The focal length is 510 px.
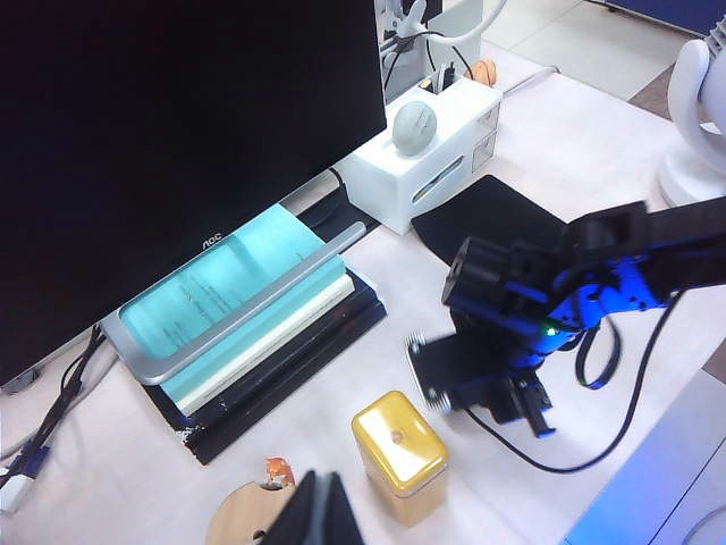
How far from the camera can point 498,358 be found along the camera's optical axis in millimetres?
477

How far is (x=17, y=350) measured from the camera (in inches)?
18.50

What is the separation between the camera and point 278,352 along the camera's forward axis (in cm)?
62.9

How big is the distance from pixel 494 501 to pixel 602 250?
1.079 feet

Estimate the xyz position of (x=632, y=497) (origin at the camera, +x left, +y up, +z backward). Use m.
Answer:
(-0.660, -0.569, -1.316)

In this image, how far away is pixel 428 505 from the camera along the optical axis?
515 millimetres

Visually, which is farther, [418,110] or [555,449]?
[418,110]

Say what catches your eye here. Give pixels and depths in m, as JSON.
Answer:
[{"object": "white box", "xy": [430, 158], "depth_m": 0.715}]

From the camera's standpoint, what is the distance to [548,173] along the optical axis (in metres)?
0.83

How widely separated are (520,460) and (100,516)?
474 mm

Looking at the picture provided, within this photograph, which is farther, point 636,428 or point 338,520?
point 636,428

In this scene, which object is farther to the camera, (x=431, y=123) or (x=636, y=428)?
(x=431, y=123)

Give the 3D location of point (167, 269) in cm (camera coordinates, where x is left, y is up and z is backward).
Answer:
(21.4, 0.4, -53.7)

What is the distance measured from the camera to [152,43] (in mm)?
402

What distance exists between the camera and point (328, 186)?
861 mm

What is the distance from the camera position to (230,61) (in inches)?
17.93

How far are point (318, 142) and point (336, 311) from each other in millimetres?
211

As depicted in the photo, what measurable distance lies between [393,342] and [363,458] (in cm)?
19.4
